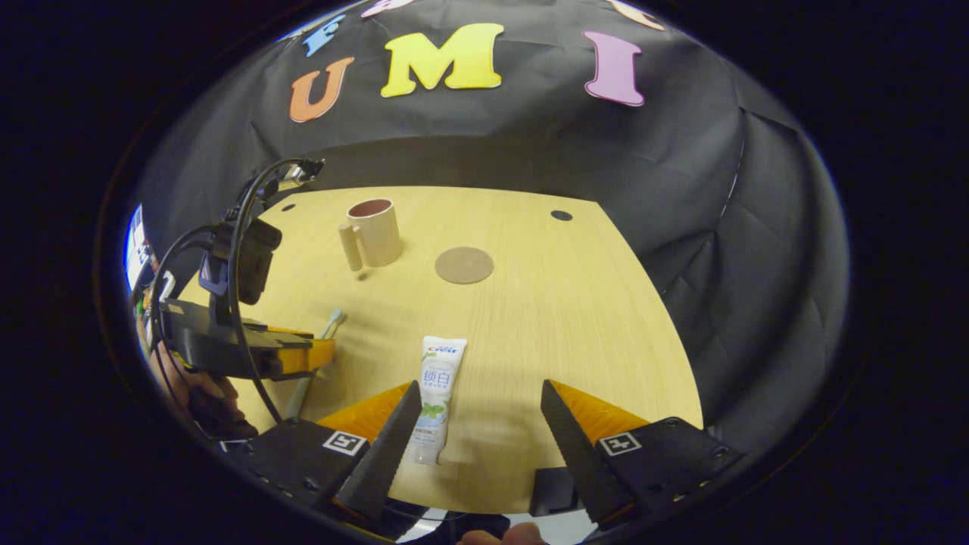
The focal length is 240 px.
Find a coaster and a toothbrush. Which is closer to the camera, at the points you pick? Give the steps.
Coaster: pixel (462, 266), depth ≈ 36.8 cm
Toothbrush: pixel (338, 316), depth ≈ 26.7 cm
Compare the depths: 26.7 < 36.8
Answer: toothbrush
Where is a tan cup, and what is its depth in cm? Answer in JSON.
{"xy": [368, 232], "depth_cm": 31.2}
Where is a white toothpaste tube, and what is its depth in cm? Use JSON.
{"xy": [442, 353], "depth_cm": 23.2}
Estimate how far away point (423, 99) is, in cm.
47.2
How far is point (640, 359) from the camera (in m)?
0.244
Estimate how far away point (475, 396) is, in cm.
21.3
